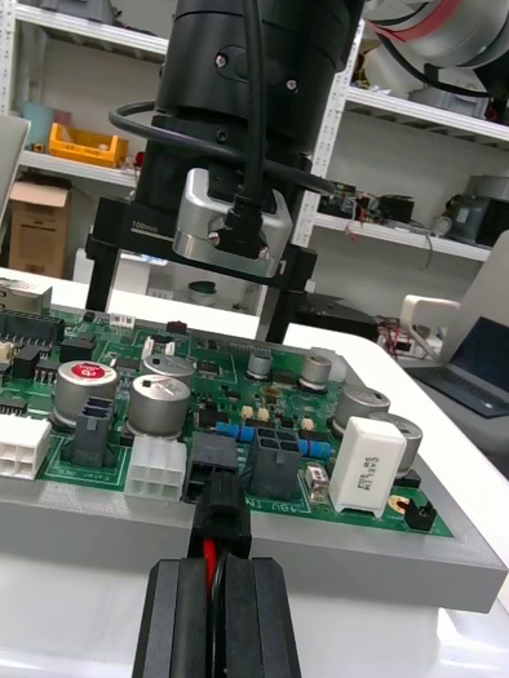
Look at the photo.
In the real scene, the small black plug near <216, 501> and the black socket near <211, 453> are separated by 2.4 centimetres, point to point.
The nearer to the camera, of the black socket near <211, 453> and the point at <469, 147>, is the black socket near <211, 453>.
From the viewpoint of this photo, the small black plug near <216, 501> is 11.1 centimetres away.
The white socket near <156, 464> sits 12.7 centimetres from the camera.
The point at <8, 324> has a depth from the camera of 20.6 centimetres.
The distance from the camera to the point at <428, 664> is 14.4 centimetres.
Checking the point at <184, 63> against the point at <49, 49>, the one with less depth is the point at <184, 63>.
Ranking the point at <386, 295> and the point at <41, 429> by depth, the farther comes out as the point at <386, 295>.
